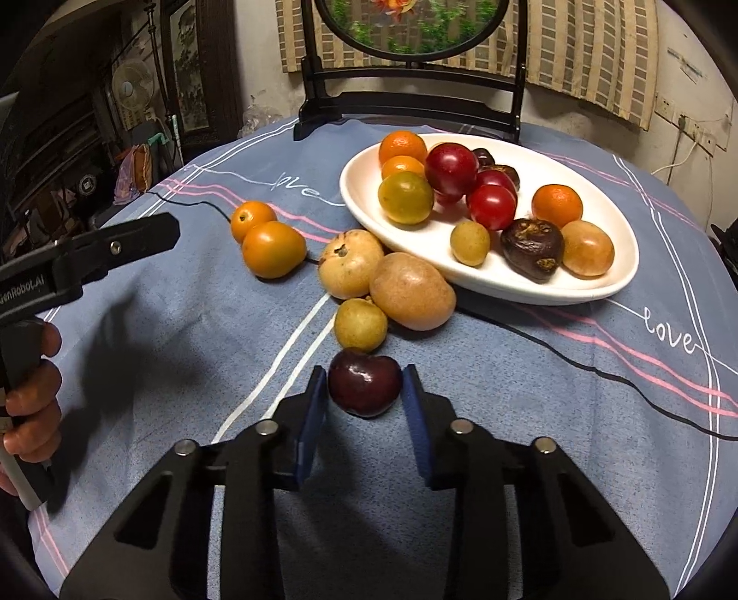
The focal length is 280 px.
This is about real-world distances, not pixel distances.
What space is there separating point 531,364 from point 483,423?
43mm

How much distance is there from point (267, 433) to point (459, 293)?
0.133 metres

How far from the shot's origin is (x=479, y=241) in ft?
0.508

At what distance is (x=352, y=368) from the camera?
0.374ft

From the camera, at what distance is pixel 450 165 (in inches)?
6.52

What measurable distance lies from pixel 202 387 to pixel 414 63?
49.8 centimetres

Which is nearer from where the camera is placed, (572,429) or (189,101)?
(572,429)

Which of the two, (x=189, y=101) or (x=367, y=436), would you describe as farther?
(x=189, y=101)

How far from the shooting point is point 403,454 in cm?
11.1

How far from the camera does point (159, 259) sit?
20.9 cm

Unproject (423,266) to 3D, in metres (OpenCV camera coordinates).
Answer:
(0.027, -0.016, 0.128)

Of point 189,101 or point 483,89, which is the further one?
point 189,101

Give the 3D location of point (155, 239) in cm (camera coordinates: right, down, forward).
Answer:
(-9.6, -2.8, 10.1)

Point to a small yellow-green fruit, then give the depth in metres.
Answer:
[360, 324], 0.132 metres

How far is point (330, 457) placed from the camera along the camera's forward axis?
11.1 cm

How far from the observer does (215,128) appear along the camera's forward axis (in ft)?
3.774

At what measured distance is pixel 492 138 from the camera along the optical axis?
0.376 m

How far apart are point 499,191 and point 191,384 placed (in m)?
0.216

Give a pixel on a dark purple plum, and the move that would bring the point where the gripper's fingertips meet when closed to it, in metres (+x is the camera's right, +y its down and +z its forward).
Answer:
(365, 382), offset (-0.001, -0.004, -0.018)

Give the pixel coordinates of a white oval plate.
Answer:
(614, 277)
